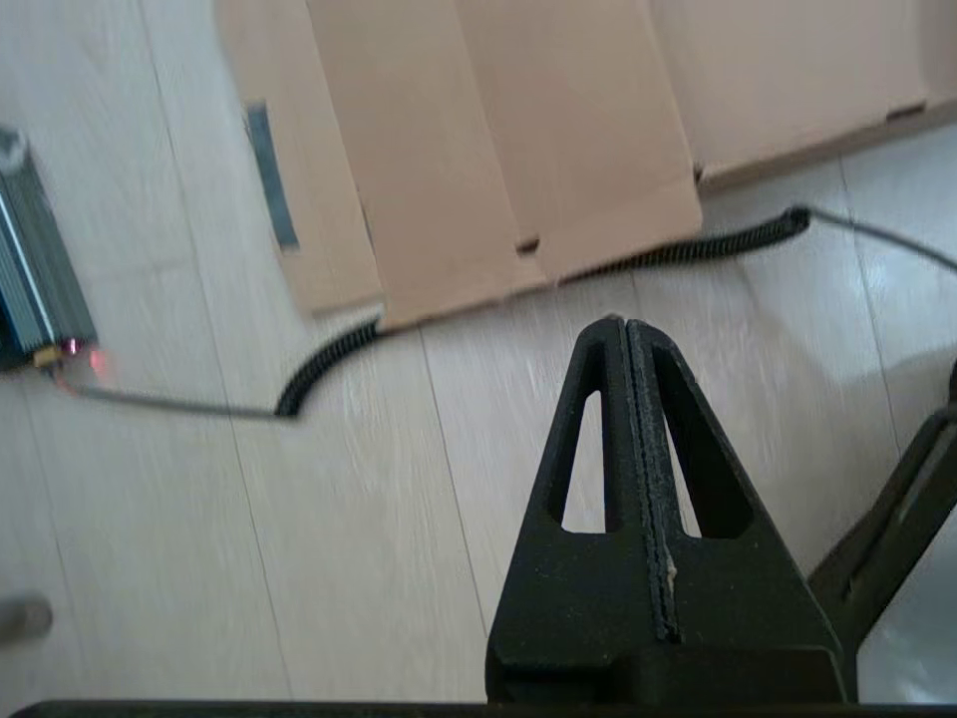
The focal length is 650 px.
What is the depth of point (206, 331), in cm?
66.7
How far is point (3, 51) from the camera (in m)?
0.670
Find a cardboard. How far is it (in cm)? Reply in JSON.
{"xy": [498, 98], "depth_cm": 57.1}
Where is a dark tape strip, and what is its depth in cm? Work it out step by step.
Position in the image: (259, 123)
Endpoints: (253, 105), (288, 248)
Apparent size = sqrt((288 - 253)^2 + (248 - 105)^2) = 147 px
Actual size ≈ 14.8 cm
Distance from the camera = focal length * actual size / apparent size = 650 * 14.8 / 147 = 65.4 cm
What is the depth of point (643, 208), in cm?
51.4
